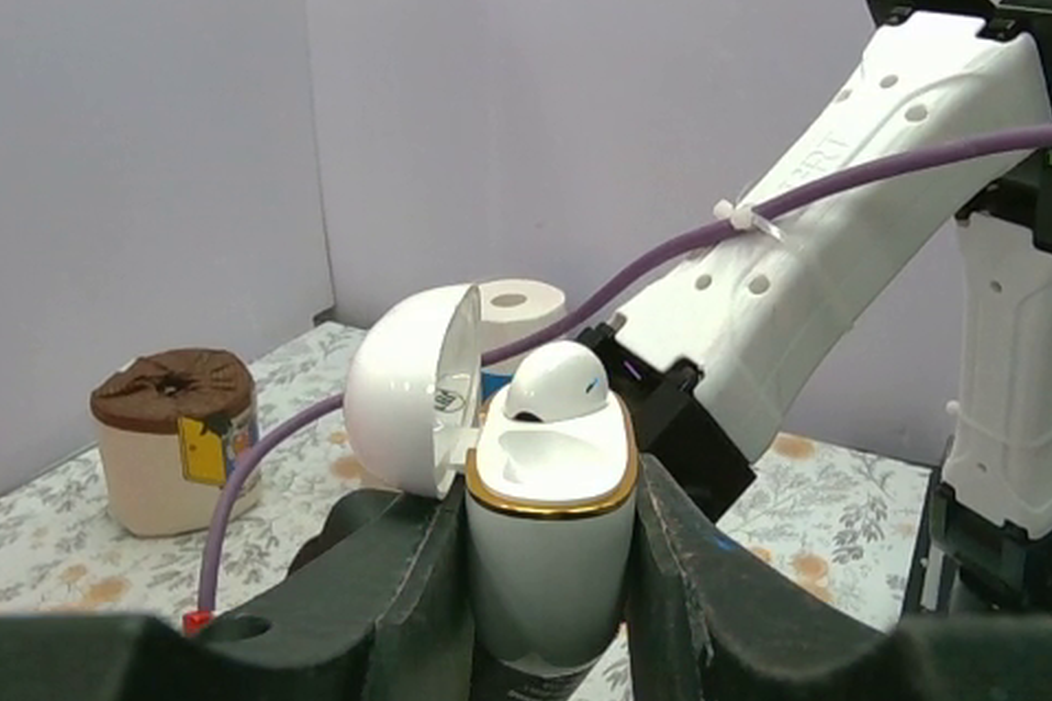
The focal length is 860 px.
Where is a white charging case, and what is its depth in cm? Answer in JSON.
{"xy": [552, 532], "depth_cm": 10.4}
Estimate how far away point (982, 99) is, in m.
0.305
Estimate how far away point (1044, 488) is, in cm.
46.5
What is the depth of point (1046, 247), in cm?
37.7
